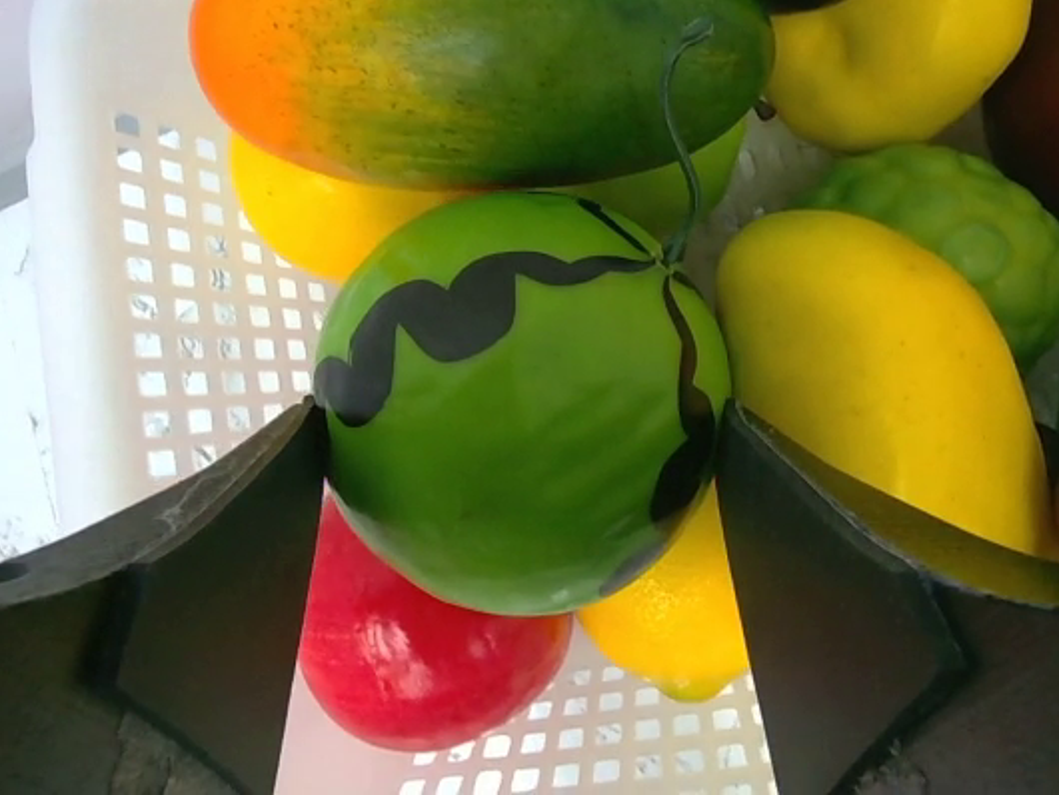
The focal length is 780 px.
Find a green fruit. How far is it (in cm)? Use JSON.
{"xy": [524, 376], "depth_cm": 12.5}
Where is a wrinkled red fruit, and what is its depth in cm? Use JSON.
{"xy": [412, 674], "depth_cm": 18.7}
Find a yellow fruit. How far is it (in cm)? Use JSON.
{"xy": [888, 64], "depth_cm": 19.9}
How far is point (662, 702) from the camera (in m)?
0.214
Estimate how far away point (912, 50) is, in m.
0.194
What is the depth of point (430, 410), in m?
0.126
